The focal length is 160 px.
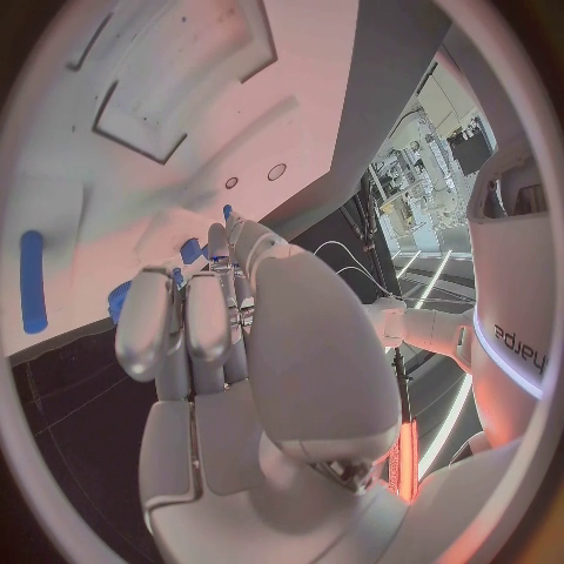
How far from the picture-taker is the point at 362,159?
25.1cm

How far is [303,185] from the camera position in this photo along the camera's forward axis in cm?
22.9

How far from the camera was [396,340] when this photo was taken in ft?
1.196

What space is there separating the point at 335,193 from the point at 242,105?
0.370 metres

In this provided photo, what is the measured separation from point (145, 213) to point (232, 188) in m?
0.078

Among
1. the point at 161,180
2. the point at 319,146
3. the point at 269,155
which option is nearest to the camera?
the point at 161,180

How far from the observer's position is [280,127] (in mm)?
102

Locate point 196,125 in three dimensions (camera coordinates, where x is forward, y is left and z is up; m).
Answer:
(0.065, 0.044, 0.069)

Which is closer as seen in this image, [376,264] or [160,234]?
[160,234]

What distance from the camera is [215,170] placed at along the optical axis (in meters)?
0.105

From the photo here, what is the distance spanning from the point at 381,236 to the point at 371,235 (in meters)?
0.828

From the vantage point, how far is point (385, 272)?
1.218 metres

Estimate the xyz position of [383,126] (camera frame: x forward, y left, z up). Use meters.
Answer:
(0.165, -0.166, 0.192)

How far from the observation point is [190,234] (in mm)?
160

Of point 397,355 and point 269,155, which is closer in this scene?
point 269,155

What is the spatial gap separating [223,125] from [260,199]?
0.116 meters

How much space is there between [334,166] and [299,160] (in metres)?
0.104

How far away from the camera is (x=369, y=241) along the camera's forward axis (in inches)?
24.04

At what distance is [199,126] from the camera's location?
0.067 metres

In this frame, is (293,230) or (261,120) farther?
(293,230)

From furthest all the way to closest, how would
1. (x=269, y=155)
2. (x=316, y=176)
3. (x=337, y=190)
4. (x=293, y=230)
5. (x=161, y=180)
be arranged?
1. (x=293, y=230)
2. (x=337, y=190)
3. (x=316, y=176)
4. (x=269, y=155)
5. (x=161, y=180)

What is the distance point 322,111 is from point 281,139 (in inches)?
1.70

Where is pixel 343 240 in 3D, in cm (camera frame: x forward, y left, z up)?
(65.4, -29.9, 14.5)
